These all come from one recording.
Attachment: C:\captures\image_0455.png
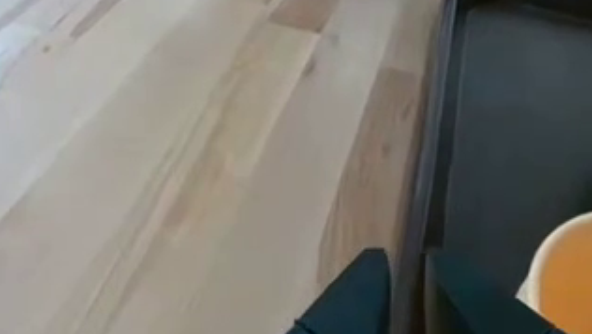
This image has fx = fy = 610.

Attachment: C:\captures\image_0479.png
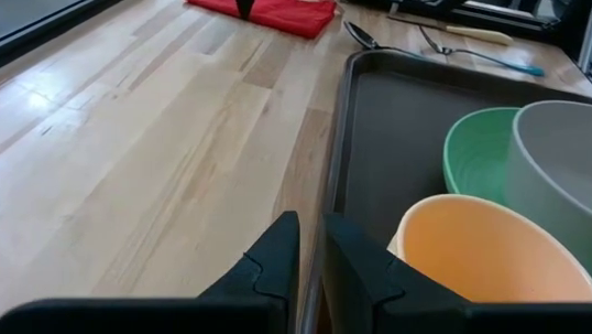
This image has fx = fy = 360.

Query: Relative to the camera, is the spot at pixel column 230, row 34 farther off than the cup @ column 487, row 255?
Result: Yep.
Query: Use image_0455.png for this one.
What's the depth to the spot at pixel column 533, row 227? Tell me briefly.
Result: Depth: 11.4 inches.
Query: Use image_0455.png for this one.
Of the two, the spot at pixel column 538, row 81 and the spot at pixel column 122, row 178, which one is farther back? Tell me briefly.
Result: the spot at pixel column 538, row 81
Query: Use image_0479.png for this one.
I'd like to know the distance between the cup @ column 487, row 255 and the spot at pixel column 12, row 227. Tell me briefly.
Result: Around 11.6 inches, point to point.
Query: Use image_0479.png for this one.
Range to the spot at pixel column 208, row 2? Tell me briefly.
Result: Around 22.1 inches.
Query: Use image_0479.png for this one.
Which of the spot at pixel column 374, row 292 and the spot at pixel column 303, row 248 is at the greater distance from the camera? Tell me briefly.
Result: The spot at pixel column 303, row 248.
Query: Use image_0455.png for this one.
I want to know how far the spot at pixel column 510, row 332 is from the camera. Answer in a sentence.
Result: Its depth is about 2.8 inches.
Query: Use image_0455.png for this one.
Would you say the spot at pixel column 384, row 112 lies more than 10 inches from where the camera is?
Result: Yep.
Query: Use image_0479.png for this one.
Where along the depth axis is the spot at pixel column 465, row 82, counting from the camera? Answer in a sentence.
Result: It's 18.9 inches away.
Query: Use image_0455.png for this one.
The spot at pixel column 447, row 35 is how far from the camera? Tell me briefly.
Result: Somewhere near 15.5 inches.
